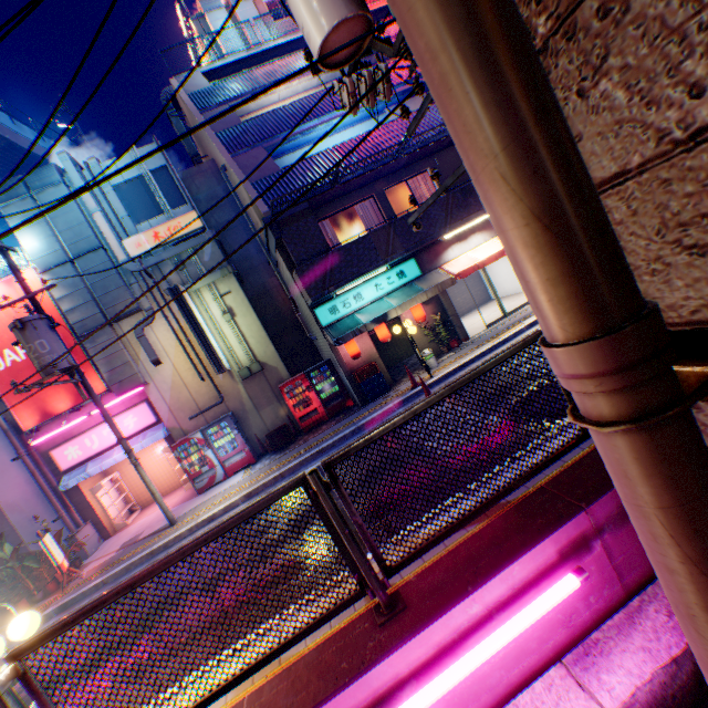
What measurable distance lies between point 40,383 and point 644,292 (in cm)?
1158

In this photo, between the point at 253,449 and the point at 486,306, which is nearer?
the point at 253,449

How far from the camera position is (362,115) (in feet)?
49.5

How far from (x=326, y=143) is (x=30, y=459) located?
54.0ft

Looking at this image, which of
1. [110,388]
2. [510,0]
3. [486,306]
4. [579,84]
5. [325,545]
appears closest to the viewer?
[510,0]

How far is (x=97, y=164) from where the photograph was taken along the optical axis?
12.9m

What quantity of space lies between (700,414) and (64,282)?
53.2 ft

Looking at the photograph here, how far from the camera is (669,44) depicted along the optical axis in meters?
0.68

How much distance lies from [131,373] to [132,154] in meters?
8.22

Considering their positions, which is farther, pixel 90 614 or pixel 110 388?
pixel 110 388

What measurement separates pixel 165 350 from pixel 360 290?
779 cm

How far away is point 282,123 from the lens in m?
14.0

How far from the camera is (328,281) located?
11.9 meters

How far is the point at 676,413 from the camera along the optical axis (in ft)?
2.38

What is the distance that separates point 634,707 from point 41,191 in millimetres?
17993

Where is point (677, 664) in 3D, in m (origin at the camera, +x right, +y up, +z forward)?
(2.16, -2.07, 2.36)

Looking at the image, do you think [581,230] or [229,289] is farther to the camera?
[229,289]

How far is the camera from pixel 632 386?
749mm

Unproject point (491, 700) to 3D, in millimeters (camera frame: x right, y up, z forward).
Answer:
(1037, -2612, 2666)

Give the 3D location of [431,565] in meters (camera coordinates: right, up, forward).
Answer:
(0.67, -1.82, 3.04)

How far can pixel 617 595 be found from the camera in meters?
2.90

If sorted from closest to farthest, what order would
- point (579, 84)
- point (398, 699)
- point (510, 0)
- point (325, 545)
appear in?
point (510, 0) → point (579, 84) → point (398, 699) → point (325, 545)

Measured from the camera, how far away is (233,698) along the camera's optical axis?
159 inches
